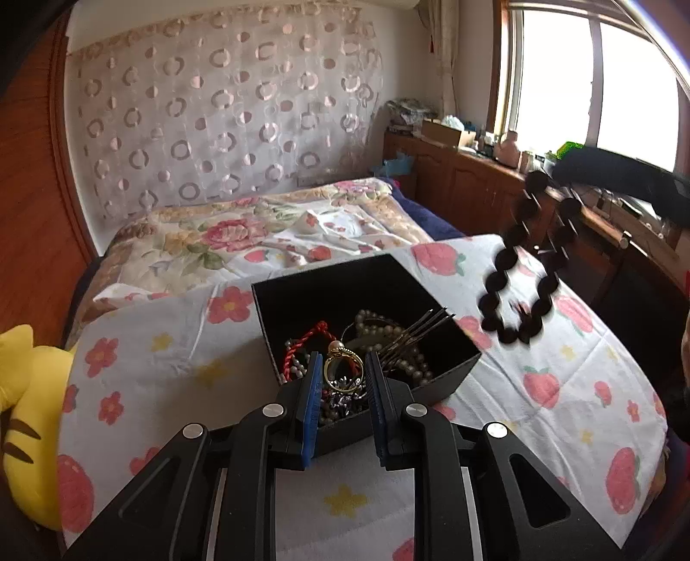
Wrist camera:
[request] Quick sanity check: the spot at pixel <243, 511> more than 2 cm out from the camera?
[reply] Yes.
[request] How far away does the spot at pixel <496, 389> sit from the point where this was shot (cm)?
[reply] Close to 19.5 cm.
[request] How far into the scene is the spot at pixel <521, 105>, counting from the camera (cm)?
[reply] The depth is 120.6 cm.
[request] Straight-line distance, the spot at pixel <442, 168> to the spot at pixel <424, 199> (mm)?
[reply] About 291 mm, straight-line.
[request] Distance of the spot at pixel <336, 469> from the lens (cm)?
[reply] Somewhere near 14.9 cm.
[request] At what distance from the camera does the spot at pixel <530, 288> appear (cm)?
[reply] It's about 30.7 cm away.
